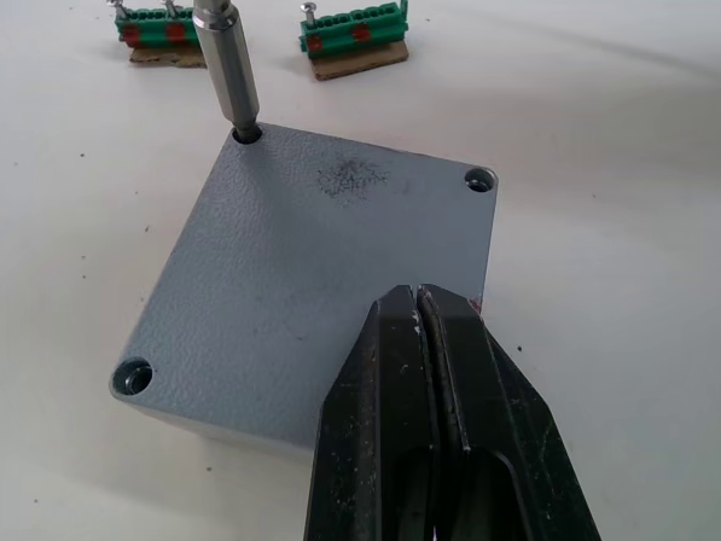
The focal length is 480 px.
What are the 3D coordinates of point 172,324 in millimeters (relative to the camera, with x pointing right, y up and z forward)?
(-39, -11, 100)

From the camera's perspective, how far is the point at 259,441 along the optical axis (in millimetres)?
95

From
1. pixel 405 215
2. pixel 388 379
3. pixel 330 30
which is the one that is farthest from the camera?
pixel 330 30

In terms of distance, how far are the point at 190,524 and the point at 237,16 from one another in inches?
5.17

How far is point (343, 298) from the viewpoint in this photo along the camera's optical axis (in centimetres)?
10.4

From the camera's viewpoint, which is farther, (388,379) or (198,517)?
(198,517)

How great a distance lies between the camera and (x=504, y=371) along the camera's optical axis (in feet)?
0.225

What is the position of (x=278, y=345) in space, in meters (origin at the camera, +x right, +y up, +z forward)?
(-0.017, -0.015, 0.098)

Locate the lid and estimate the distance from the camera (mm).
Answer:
[309, 278], 105 mm

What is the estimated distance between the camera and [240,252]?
0.354 feet

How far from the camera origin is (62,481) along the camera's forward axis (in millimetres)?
140

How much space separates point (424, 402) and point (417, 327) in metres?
0.016

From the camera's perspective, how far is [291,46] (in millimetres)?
221

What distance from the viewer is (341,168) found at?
0.119m

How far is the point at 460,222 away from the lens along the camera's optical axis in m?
0.111

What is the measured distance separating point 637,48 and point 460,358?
0.225m

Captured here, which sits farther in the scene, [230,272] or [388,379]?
[230,272]

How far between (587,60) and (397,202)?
0.529 ft
